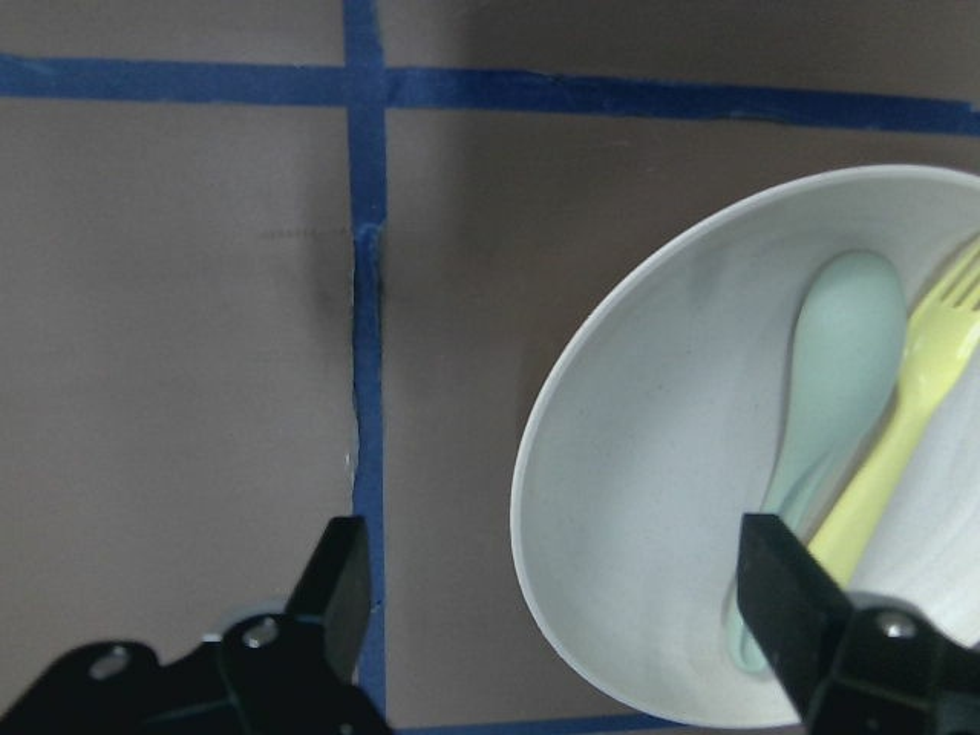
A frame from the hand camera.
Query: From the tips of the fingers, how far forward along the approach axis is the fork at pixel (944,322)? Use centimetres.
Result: Around 7.6 centimetres to go.
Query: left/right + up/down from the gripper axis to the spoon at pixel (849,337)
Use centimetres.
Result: Shift 9.1 centimetres right and 3.4 centimetres up.
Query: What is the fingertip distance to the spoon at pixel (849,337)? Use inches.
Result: Roughly 4.7 inches.
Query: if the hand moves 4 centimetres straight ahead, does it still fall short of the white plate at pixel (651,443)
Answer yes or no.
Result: Yes
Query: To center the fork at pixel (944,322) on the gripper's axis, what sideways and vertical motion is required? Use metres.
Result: Move the gripper 0.125 metres right and 0.038 metres up.
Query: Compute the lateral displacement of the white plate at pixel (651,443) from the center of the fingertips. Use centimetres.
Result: About 3.7 centimetres right.
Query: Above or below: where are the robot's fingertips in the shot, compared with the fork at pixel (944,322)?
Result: The robot's fingertips appear below the fork at pixel (944,322) in the shot.
